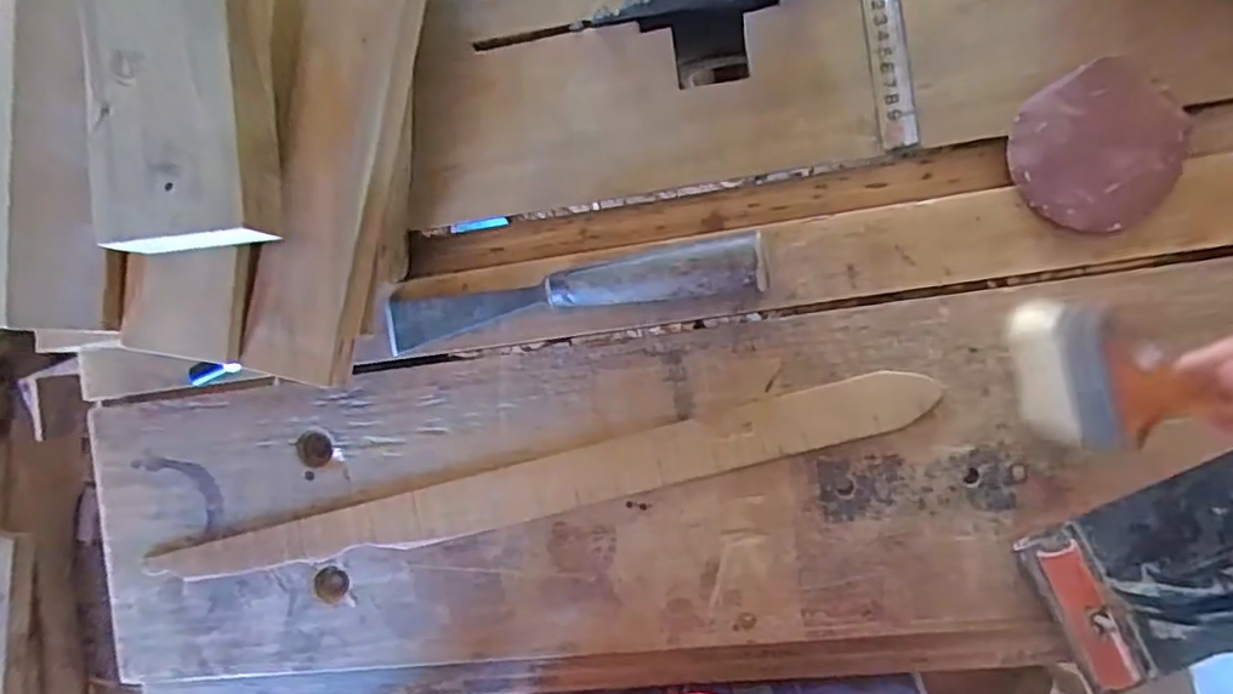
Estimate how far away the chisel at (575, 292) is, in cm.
45.6
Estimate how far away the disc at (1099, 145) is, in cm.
41.9
